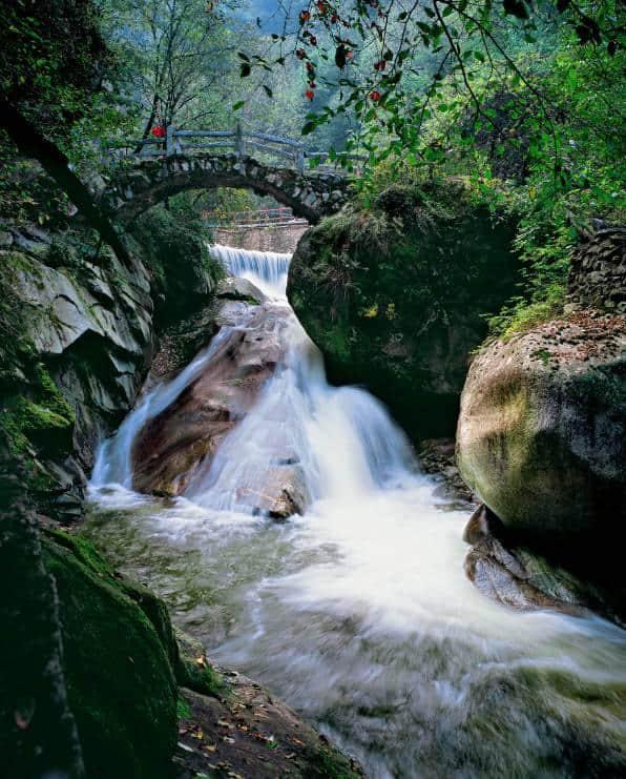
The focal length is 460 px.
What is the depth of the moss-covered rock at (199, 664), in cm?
257.6
